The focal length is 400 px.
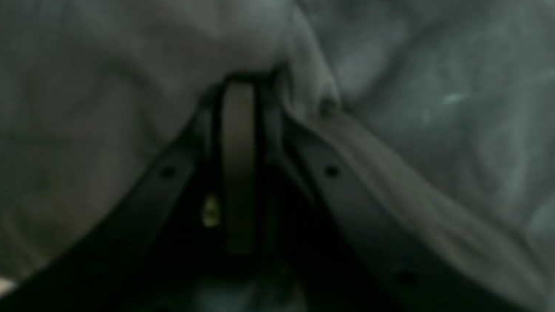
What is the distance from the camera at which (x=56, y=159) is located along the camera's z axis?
13.6cm

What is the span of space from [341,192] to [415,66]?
0.07m

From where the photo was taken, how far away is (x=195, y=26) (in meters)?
0.12

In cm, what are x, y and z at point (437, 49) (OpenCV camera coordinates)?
(4.9, -3.3, 12.5)

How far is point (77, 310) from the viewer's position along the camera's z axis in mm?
51

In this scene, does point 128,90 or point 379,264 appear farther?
point 128,90

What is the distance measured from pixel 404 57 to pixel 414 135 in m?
0.03

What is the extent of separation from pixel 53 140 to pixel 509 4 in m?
0.15

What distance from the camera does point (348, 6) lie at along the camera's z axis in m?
0.13

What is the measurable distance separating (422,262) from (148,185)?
0.05 meters

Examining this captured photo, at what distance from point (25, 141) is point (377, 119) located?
0.396ft

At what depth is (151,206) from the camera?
0.07 meters

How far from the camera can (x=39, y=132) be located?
13.5 centimetres

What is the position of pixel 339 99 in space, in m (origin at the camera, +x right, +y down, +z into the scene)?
(0.019, -0.018, 0.128)

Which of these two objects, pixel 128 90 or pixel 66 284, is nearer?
pixel 66 284

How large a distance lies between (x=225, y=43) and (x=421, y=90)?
0.206ft

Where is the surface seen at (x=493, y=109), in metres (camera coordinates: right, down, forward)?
(0.066, -0.015, 0.128)

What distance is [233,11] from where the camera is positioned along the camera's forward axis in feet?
0.40

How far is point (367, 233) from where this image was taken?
68 mm

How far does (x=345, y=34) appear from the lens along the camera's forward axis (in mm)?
126
